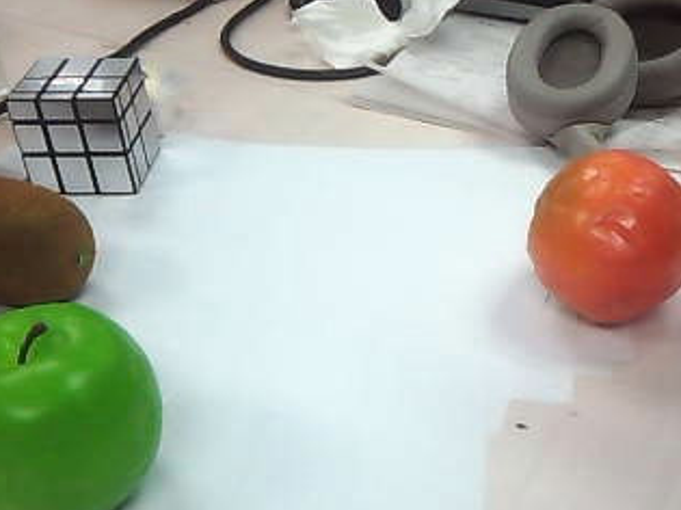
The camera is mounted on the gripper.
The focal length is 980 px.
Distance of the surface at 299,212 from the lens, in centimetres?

55.8 cm

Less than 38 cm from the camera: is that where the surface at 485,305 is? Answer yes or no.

no

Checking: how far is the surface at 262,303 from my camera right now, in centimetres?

48.8 cm

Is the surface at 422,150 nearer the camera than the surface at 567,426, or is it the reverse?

the surface at 567,426

